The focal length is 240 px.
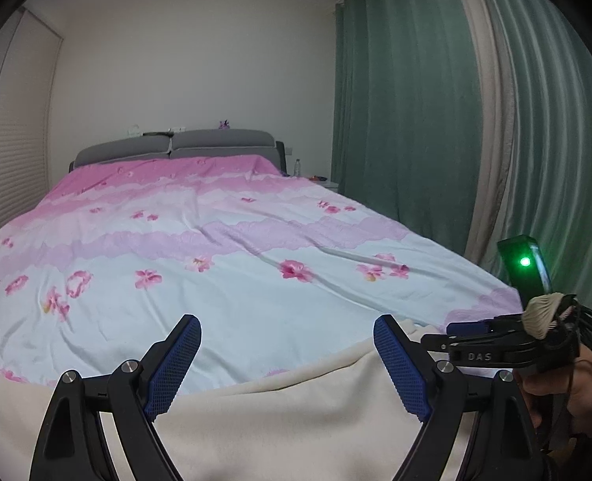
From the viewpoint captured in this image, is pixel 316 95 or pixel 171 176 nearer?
pixel 171 176

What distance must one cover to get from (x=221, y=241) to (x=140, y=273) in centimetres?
19.6

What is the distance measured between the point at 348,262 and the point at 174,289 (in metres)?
0.311

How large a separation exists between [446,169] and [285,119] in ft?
5.178

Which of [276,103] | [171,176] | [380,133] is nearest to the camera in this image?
[171,176]

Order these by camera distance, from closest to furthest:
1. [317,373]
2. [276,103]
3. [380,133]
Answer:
[317,373] → [380,133] → [276,103]

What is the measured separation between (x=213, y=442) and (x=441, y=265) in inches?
18.66

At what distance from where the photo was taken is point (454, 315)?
0.316 m

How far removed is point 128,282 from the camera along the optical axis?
0.994 feet

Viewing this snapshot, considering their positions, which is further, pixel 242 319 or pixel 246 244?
pixel 246 244

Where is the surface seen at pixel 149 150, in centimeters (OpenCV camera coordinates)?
(-114.6, -72.8, 156.4)

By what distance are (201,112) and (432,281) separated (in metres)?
2.235

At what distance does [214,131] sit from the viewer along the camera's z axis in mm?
1831

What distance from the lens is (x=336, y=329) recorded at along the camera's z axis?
0.297 m

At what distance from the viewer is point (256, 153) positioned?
1864 millimetres

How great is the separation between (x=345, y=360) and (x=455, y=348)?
12.0 cm

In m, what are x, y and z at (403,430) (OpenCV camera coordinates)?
(0.104, 0.176, 0.158)

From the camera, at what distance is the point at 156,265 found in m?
0.362

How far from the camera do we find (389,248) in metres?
0.500

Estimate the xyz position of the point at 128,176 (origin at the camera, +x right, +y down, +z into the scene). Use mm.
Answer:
(-980, -394, 1140)

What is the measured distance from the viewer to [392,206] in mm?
1744

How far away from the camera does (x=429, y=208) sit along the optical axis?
4.702 feet

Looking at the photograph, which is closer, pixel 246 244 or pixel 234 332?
pixel 234 332
